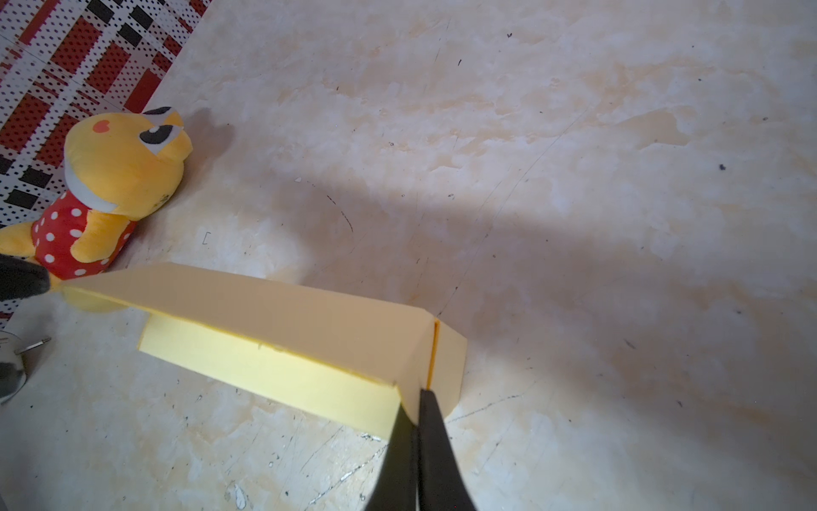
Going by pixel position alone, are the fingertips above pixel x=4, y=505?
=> Yes.
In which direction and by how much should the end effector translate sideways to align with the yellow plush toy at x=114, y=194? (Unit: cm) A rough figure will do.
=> About 28 cm to the left.
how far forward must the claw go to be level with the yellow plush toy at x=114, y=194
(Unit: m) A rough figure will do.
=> Approximately 0.20 m.
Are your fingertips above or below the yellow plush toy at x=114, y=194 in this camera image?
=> In the camera image, the fingertips are below the yellow plush toy at x=114, y=194.
